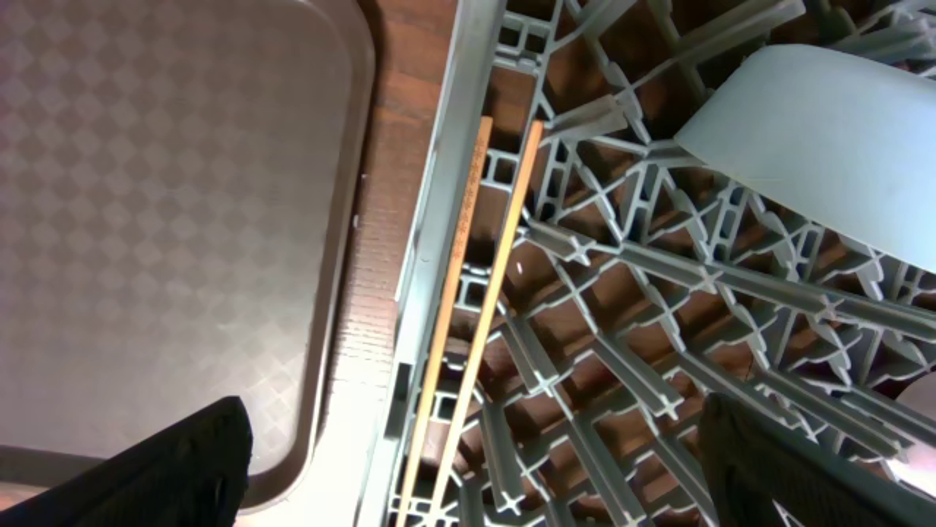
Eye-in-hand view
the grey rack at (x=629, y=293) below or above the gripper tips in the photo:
above
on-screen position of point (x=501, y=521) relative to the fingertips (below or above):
below
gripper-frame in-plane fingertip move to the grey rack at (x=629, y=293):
10 cm to the right, then 6 cm down
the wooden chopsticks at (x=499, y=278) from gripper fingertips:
16 cm
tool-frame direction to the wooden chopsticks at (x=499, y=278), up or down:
down
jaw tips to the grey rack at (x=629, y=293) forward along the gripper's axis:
17 cm
